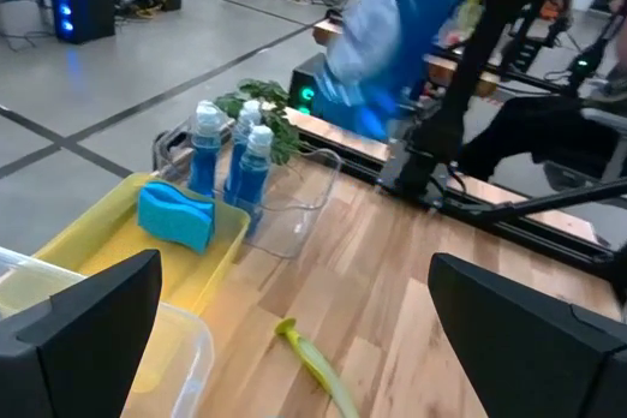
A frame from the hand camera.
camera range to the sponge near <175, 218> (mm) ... 526
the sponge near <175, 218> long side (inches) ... 4.3
